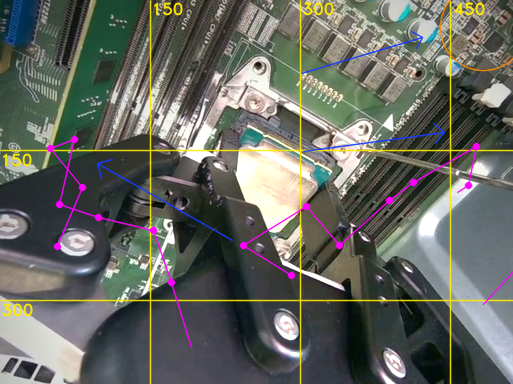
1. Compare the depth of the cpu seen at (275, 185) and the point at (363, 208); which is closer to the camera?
That's the cpu seen at (275, 185).
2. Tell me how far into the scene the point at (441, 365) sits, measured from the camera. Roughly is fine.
I'd estimate 89 mm.
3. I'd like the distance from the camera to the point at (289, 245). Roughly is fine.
About 183 mm.
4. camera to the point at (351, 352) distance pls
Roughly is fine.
It's 71 mm away.
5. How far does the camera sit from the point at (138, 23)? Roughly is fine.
Depth: 119 mm.
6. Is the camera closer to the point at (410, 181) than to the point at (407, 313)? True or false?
False
